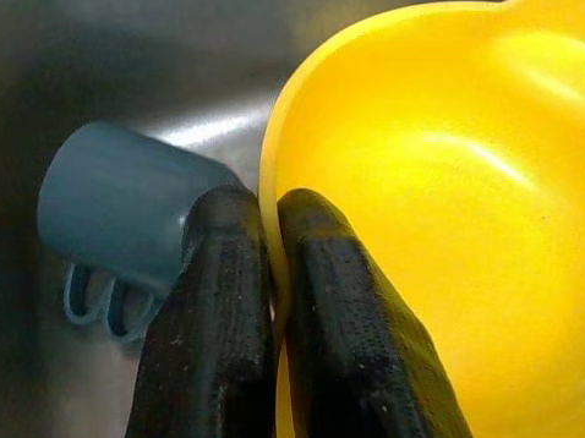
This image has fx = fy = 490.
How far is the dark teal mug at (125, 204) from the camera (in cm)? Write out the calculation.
Physical span ~ 10.0 cm
Endpoints: (62, 298), (167, 143)
Span in pixels = sqrt((167 - 62)**2 + (298 - 143)**2) = 187 px
Depth = focal length * physical span / span in pixels = 490 * 10.0 / 187 = 26.2 cm
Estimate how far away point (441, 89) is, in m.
0.145
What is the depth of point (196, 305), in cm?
6.4
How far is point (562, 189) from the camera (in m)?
0.150
